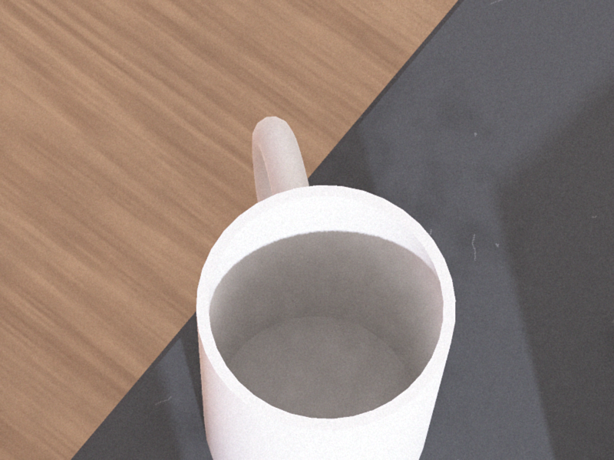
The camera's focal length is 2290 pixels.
Q1. From where this photo was taken, how far away is the mug at (320,320)? Answer in millimetres. Format: JSON
A1. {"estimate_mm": 679}

Q2. Please estimate how far point (394,380) lies from the mug at (320,320). Answer in millimetres. Format: JSON
A2. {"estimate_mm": 29}

Q3. what is distance of point (279,443) to the camera
Answer in millimetres. Format: JSON
A3. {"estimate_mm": 585}

